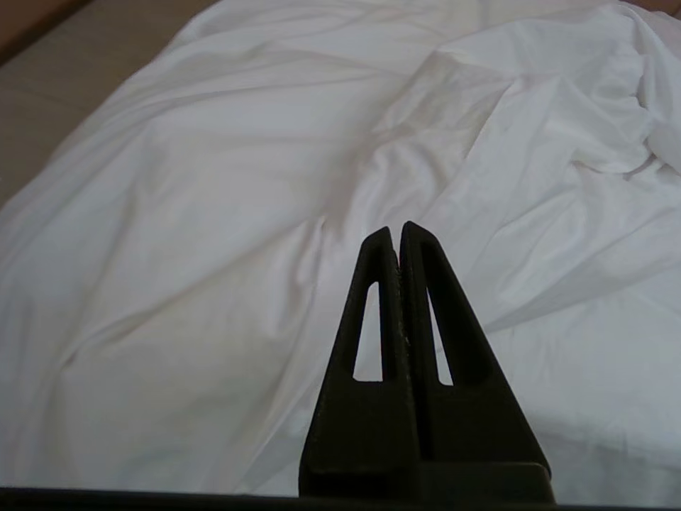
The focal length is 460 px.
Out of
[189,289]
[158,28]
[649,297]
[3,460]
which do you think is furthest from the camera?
[158,28]

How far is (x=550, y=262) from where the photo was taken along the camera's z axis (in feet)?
1.30

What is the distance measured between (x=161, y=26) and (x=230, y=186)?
1.58 meters

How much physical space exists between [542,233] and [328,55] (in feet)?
1.15

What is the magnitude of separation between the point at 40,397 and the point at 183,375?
10.5 centimetres

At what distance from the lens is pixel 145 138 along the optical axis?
0.39 m

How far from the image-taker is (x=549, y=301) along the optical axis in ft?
1.52

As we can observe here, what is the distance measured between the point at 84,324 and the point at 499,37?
46.6 cm

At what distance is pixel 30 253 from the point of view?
0.37m

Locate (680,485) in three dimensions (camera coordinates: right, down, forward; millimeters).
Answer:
(368, 249, 481)

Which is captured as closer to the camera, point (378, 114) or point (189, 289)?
point (189, 289)

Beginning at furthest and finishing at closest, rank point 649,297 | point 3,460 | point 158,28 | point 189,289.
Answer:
point 158,28 > point 649,297 > point 3,460 > point 189,289

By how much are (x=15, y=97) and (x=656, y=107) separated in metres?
1.43

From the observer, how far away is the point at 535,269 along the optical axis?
0.39 m

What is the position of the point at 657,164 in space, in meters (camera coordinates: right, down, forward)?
(0.376, -0.108, 0.534)

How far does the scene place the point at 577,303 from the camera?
0.48 m

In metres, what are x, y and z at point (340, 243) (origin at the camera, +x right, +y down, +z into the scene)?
(0.000, -0.009, 0.344)

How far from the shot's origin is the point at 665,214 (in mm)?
500

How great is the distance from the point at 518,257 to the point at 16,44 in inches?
60.99

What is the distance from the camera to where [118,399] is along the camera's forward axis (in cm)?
30.0

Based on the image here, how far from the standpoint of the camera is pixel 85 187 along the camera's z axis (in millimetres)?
369

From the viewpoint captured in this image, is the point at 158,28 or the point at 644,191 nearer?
the point at 644,191

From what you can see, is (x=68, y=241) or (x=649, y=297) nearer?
(x=68, y=241)
